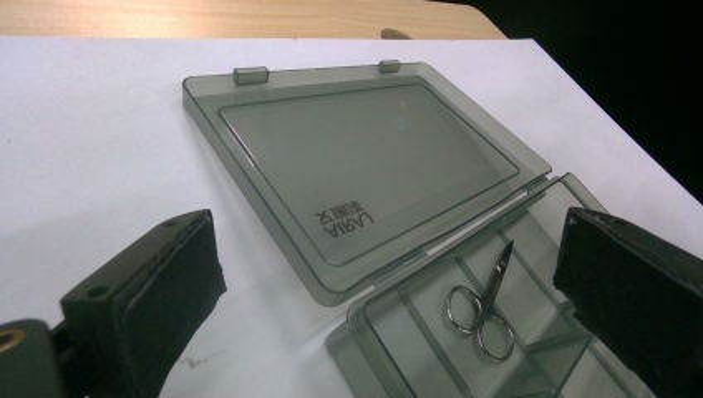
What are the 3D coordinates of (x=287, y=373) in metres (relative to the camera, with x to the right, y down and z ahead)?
(-0.024, 0.066, 0.136)

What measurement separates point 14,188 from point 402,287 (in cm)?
16.1

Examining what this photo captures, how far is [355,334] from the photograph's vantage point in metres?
0.12

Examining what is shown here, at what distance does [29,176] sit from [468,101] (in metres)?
0.30

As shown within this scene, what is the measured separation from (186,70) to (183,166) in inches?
2.58

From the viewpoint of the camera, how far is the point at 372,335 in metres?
0.11

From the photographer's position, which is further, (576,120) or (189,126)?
(576,120)

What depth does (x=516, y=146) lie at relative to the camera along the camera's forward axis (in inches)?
12.11

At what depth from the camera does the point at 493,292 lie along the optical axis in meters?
0.20

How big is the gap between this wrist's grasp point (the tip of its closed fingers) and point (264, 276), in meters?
0.07

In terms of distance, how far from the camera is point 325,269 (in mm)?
164

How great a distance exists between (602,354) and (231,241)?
224 mm

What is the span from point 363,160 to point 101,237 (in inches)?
5.41

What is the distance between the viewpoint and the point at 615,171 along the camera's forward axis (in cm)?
37.4

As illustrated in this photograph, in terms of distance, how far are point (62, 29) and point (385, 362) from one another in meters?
0.25

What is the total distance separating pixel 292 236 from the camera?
16.7 cm

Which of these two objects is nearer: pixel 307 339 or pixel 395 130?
pixel 307 339

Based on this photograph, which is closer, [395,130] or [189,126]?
[189,126]

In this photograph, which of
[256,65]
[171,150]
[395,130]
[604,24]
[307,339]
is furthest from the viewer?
[604,24]

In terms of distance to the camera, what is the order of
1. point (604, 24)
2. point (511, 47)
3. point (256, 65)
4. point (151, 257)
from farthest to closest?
point (604, 24)
point (511, 47)
point (256, 65)
point (151, 257)

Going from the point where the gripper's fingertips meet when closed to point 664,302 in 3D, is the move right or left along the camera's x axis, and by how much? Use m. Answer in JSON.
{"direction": "right", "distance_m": 0.042}

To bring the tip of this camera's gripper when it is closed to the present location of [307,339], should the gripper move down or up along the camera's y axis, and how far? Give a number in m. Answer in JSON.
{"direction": "down", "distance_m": 0.049}

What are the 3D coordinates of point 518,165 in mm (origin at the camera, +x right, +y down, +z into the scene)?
(137, -28, 295)

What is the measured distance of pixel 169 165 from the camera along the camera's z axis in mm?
162

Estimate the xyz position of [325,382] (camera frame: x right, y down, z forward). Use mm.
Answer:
(-10, 71, 140)

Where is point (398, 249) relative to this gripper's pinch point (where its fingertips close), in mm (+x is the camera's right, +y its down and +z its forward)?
(15, 19, 78)

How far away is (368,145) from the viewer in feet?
0.75
